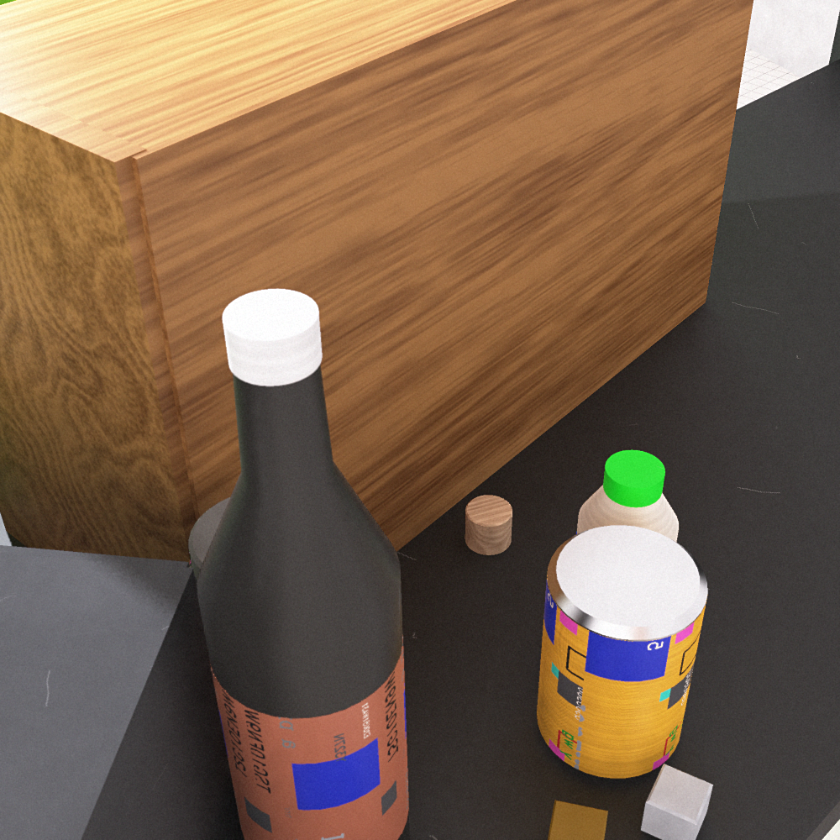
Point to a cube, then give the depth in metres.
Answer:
[676, 805], 0.536 metres

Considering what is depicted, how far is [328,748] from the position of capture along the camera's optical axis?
437 mm

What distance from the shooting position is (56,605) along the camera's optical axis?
1.459ft

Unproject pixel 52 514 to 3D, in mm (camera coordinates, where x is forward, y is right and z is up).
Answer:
(659, -210, -54)

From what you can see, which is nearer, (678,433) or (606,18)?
(606,18)

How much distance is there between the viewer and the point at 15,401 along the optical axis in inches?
24.19

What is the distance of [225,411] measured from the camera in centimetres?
53.5

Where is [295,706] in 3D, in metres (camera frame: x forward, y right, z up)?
(0.420, -0.045, -0.104)

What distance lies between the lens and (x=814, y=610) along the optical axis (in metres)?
0.664

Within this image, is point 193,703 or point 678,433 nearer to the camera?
point 193,703

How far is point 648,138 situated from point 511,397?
189mm

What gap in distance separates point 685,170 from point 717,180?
0.059 metres

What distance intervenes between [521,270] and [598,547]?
206 millimetres

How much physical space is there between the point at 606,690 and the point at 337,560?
0.191 metres

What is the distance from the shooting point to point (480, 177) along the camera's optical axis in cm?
61.9

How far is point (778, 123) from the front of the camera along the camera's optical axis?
3.960 feet

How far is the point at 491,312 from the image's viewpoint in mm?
682

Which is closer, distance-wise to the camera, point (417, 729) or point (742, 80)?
point (417, 729)

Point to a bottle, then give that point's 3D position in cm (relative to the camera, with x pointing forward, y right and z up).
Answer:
(301, 604), at (39.8, -4.1, -6.4)
